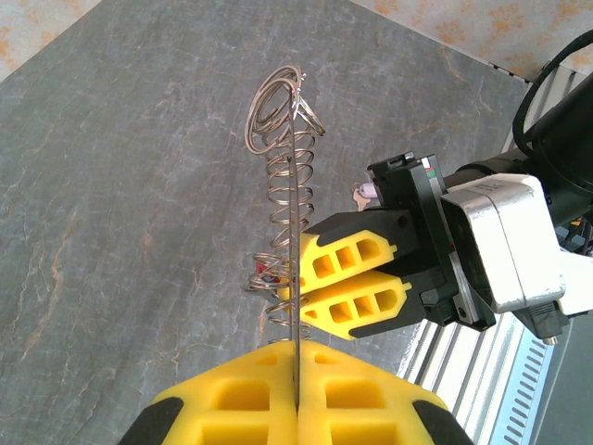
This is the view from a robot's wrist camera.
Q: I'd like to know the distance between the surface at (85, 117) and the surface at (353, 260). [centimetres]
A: Approximately 51.3 cm.
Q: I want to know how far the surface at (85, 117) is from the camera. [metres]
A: I'd say 0.532 m.
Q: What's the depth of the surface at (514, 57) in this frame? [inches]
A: 26.3 in, roughly.
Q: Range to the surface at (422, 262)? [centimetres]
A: It's roughly 19.0 cm from the lens.
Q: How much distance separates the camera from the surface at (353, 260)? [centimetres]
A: It's 18.3 cm away.
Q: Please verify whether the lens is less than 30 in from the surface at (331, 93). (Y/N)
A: Y.
